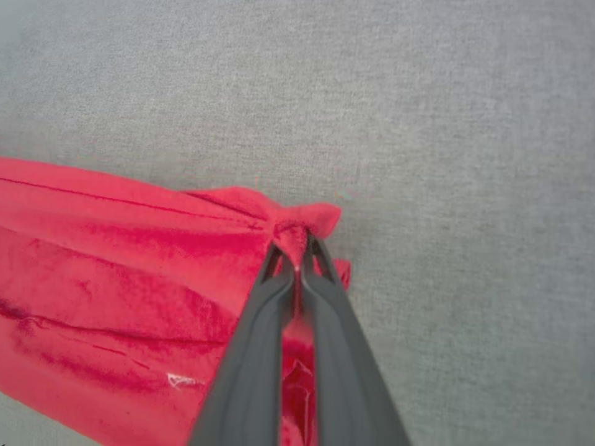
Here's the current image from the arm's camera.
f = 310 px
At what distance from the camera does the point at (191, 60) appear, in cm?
About 22.1 cm.
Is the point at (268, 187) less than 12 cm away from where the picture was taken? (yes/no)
No.
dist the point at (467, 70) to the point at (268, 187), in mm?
About 128 mm.
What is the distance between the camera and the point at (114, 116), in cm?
About 23.0 cm.
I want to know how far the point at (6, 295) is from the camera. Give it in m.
About 0.229 m.
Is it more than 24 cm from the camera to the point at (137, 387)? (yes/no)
No.
